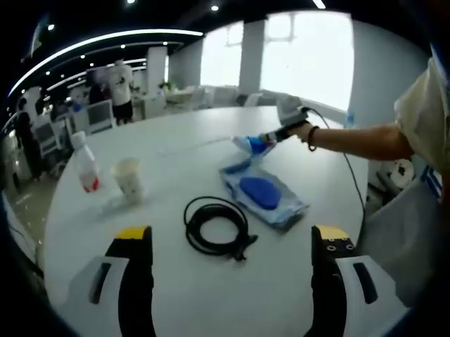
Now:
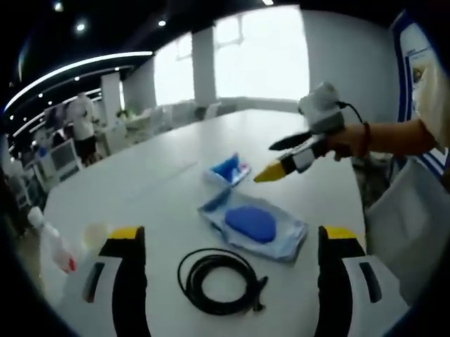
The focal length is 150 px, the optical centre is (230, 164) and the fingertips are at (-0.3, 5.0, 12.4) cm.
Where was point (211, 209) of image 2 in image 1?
[229, 173]
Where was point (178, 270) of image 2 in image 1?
[185, 208]
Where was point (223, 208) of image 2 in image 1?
[240, 174]
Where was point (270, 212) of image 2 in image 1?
[278, 188]
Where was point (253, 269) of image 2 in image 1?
[247, 224]
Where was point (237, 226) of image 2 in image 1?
[247, 190]
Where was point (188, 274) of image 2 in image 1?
[193, 213]
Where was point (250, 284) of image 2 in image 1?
[240, 234]
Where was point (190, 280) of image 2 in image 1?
[193, 219]
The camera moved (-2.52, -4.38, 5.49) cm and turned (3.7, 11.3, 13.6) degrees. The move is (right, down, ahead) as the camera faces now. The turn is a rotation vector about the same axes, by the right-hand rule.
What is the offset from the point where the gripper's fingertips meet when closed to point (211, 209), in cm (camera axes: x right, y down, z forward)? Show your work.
Same point in image 1: (229, 173)
Lens distortion: too large to triangulate
Estimated depth ≈ 30.6 cm
Right of the camera ≈ -4.1 cm
Down from the camera ≈ 9.6 cm
Offset = (right, down, depth) − fingertips = (-4.1, 9.6, 30.6) − (-0.3, 5.0, 12.4) = (-3.8, 4.6, 18.2) cm
Between the fingers? no
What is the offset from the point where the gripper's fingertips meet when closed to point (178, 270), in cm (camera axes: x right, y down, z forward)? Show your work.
Same point in image 1: (185, 208)
Lens distortion: too large to triangulate
Estimated depth ≈ 16.3 cm
Right of the camera ≈ -7.5 cm
Down from the camera ≈ 15.1 cm
Offset = (right, down, depth) − fingertips = (-7.5, 15.1, 16.3) − (-0.3, 5.0, 12.4) = (-7.2, 10.1, 3.9) cm
Between the fingers? no
